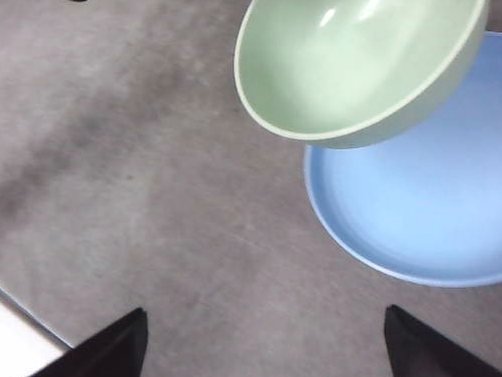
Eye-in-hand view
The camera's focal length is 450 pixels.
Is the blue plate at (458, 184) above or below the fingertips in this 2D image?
above

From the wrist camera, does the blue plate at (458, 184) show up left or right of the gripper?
right

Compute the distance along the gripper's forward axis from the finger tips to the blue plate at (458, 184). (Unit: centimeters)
21 centimeters

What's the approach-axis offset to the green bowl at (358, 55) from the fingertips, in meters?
0.19 meters

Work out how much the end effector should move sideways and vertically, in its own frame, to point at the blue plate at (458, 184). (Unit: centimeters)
14 centimeters to the right; 3 centimeters down

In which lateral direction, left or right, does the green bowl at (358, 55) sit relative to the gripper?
right

